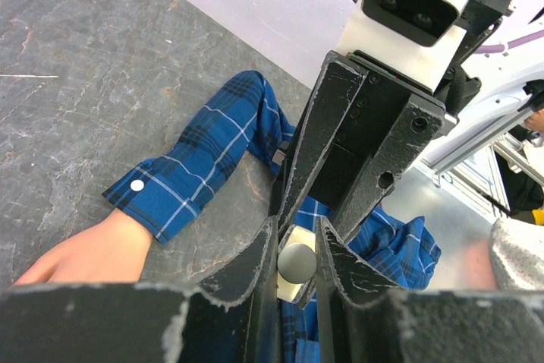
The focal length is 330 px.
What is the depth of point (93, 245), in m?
0.302
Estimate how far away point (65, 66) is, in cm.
43.0
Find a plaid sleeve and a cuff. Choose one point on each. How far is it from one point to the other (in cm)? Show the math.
Plaid sleeve: at (164, 191), depth ≈ 35.0 cm
Cuff: at (142, 194), depth ≈ 33.9 cm
Difference across the image ≈ 1.8 cm
Depth difference = 35.0 - 33.9 = 1.1 cm
Straight-line distance = √(difference across the image² + depth difference²) = √(1.8² + 1.1²) = 2.1 cm
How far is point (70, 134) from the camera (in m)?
0.385
